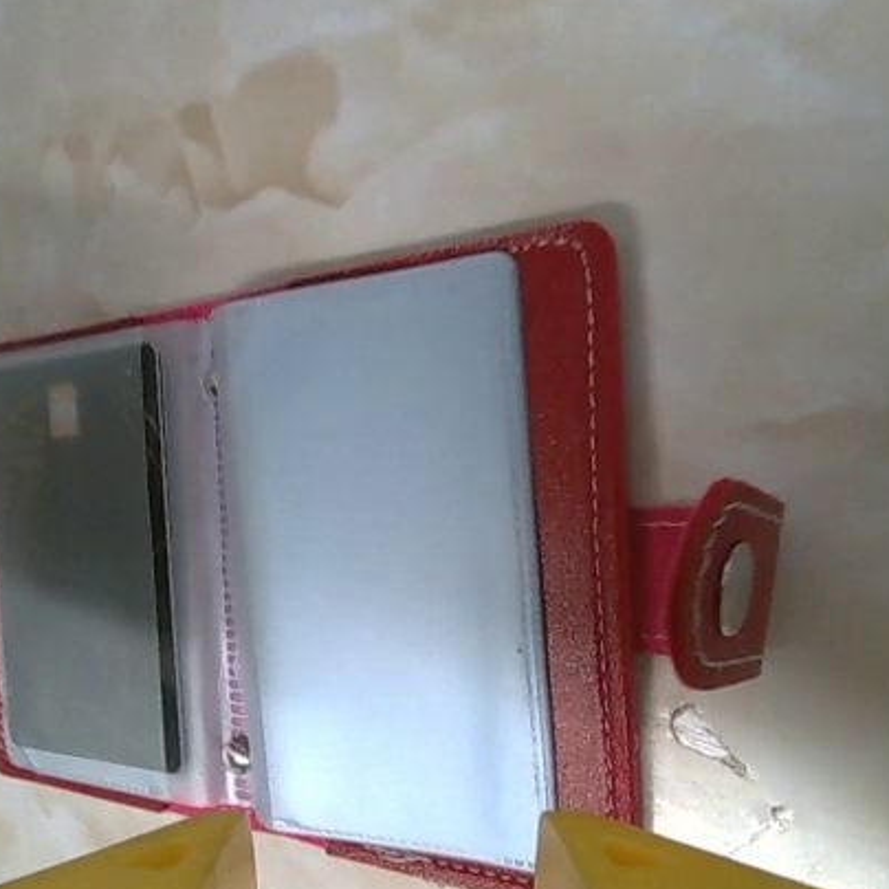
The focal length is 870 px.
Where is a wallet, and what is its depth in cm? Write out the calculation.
Location: (328, 577)
Endpoints: (319, 276), (436, 880)
Size in pixels = sqrt((436 - 319)^2 + (880 - 276)^2) = 615 px
True size: about 10.6 cm
Distance from the camera = focal length * true size / size in pixels = 870 * 10.6 / 615 = 15.0 cm
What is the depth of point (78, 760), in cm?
19.2
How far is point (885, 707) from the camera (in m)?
0.111
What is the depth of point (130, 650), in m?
0.179
